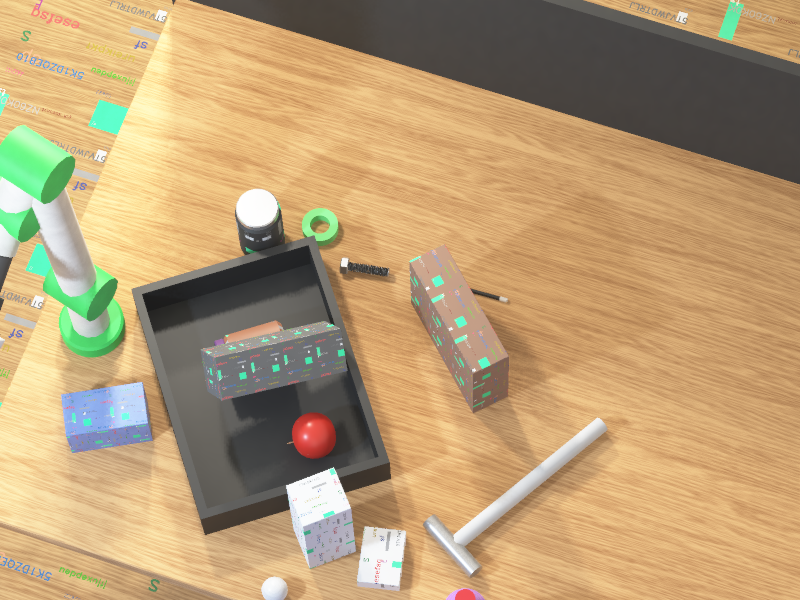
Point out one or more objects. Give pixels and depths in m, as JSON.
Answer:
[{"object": "box", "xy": [106, 417], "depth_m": 4.573}]

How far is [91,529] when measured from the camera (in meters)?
4.58

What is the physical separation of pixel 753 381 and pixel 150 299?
0.95 m

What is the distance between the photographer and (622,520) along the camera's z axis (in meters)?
4.57

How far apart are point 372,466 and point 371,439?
0.06 meters

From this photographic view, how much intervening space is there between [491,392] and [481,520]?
202 mm

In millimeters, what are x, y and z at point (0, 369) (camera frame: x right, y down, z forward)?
(-742, 129, 5524)

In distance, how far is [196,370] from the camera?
15.354ft

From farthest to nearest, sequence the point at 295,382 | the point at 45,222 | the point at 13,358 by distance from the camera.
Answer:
the point at 13,358 → the point at 295,382 → the point at 45,222

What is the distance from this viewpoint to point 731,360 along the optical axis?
4.67m

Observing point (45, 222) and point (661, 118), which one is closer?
point (45, 222)

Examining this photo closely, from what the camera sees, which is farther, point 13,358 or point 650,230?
point 13,358

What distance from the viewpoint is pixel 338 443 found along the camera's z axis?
462.6 centimetres

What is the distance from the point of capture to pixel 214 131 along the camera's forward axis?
4.85m

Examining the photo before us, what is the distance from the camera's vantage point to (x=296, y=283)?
473.5 centimetres

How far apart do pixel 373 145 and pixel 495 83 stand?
8.76 inches

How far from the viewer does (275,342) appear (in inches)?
178.02

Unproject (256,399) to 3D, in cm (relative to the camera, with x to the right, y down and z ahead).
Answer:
(-22.5, 15.6, 465.8)
